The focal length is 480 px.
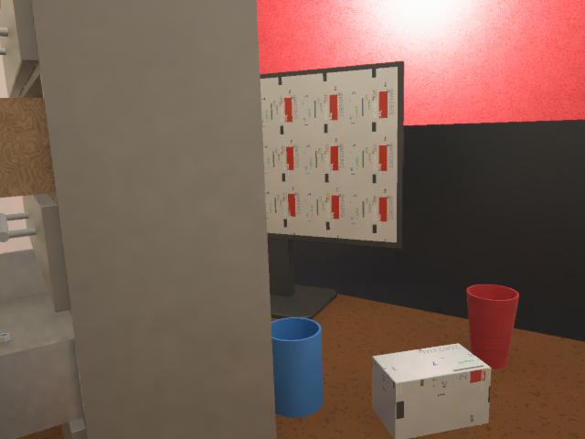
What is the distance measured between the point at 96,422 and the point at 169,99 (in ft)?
0.95

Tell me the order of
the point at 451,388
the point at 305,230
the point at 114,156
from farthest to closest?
the point at 305,230, the point at 451,388, the point at 114,156

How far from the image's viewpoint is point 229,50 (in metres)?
0.43

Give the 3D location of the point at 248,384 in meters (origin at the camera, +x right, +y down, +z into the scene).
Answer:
(-0.046, 0.172, 0.496)

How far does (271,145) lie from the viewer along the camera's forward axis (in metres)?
0.93

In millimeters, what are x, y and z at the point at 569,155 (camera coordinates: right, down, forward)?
(511, -119, 879)

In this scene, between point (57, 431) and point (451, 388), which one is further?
point (57, 431)

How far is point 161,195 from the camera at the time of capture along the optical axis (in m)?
0.42

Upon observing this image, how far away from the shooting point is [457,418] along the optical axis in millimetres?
557

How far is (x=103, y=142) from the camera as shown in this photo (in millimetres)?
389

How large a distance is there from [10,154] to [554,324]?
97.1 cm

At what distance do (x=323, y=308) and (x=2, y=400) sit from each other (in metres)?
0.63

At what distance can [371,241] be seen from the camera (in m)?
0.88

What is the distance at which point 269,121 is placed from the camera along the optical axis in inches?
36.40

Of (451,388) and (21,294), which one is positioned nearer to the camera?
(451,388)

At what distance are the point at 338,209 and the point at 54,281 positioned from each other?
579 millimetres

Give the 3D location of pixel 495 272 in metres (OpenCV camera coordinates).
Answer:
(0.424, 0.109, 0.991)

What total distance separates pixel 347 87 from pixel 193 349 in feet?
1.84

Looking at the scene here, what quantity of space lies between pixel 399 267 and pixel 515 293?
1.394ft

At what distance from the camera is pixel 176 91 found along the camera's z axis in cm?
41.4

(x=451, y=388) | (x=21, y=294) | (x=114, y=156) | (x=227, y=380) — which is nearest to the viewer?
(x=114, y=156)

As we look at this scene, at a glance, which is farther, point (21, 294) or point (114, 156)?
point (21, 294)

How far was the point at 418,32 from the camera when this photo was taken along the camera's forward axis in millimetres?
2694
